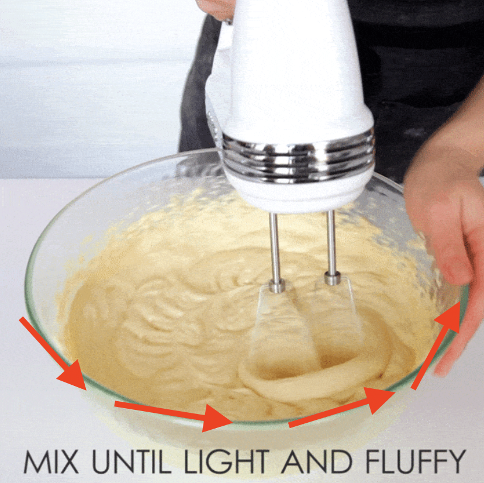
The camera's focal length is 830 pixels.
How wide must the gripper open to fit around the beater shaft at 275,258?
0.4 centimeters
